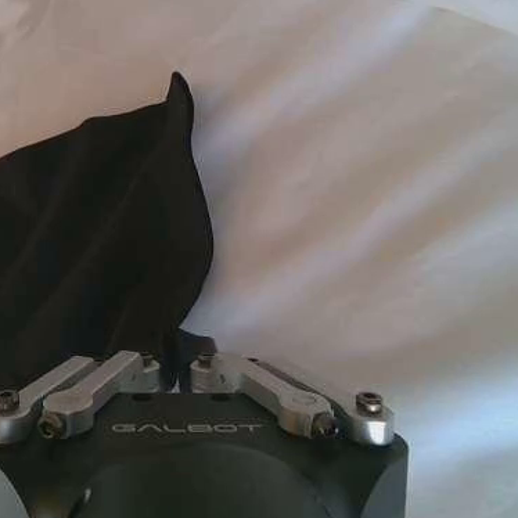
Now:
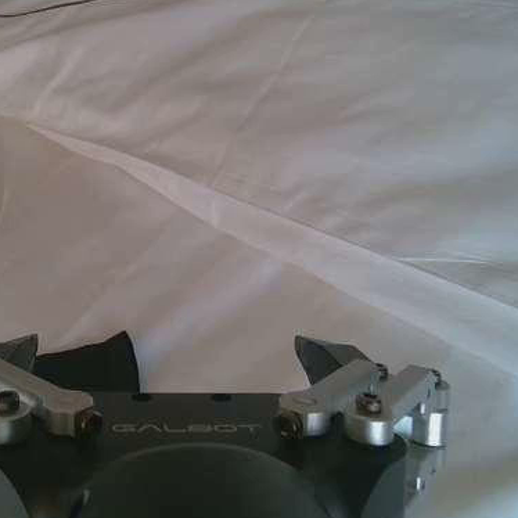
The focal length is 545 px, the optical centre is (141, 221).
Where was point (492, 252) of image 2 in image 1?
out of view
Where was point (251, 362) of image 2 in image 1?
[376, 136]
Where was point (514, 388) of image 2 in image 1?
out of view
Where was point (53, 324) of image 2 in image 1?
[122, 109]
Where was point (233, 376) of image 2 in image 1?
[351, 153]
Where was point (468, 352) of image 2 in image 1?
out of view
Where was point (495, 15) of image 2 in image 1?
out of view
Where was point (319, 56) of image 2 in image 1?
out of view
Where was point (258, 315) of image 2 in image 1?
[387, 79]
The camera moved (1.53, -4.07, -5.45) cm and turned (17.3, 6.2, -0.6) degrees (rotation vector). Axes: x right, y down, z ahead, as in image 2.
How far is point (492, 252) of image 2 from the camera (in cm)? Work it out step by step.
Same point in image 1: out of view, so can't triangulate
Depth by eye ≈ 24.4 cm
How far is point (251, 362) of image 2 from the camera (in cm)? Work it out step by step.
Same point in image 1: (376, 136)
Lens distortion: small
Without the rotation = (376, 136) rotated by (-17.3, -6.2, 0.6) degrees = (309, 304)
Shift in x = 309 - 251 = 58 px
Pixels from centre = 309 - 141 = 168 px
Depth = (focal length × move right - pixels from centre × move ahead) / shift = (545 × 1.53 - 168 × (-5.45)) / 58 = (833.85 - (-915.6)) / 58 = 1749.45 / 58 = 30.2 cm
